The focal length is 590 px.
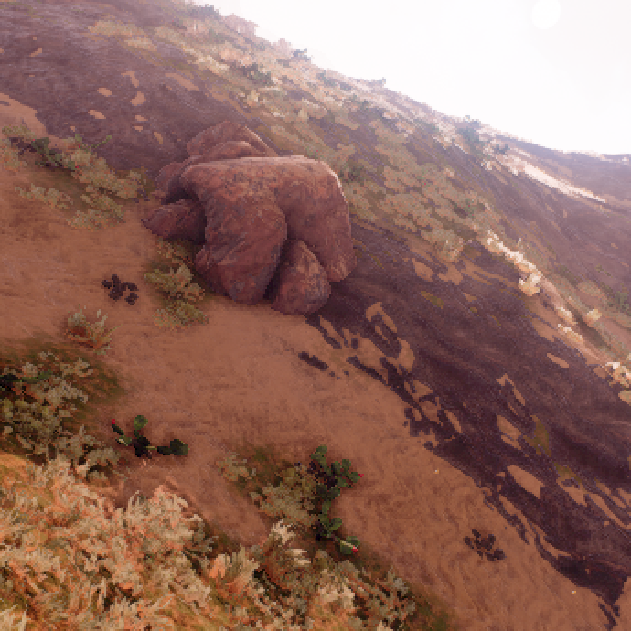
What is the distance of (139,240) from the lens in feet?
36.4

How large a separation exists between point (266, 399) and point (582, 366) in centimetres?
789

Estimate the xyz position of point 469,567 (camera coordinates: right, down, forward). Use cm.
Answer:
(215, 355, 805)

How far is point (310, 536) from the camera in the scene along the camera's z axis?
6.65 meters

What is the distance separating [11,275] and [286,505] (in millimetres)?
4853

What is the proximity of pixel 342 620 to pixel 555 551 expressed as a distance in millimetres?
5300

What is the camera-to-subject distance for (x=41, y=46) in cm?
1579

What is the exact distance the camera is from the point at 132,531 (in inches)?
197

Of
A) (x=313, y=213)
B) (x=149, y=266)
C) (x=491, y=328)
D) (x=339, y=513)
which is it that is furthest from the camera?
(x=491, y=328)

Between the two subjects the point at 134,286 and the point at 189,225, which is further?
the point at 189,225

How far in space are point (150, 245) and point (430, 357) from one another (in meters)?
5.91

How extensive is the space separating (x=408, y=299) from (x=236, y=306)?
4.15 meters

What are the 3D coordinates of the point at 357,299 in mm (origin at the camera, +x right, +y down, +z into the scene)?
(886, -322, 12471)

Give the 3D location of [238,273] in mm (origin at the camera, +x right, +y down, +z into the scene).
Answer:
(-1428, -755, 10881)

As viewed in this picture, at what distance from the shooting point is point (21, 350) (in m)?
6.52

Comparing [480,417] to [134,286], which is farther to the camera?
[480,417]

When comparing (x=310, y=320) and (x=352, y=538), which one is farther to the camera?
(x=310, y=320)

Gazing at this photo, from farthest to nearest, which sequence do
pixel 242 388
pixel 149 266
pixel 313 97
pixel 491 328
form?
1. pixel 313 97
2. pixel 491 328
3. pixel 149 266
4. pixel 242 388

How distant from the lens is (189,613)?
4.55 meters

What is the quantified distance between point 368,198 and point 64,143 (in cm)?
788

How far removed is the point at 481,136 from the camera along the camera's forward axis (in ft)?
104

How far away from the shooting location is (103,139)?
13584 mm

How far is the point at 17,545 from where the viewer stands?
3.88 meters
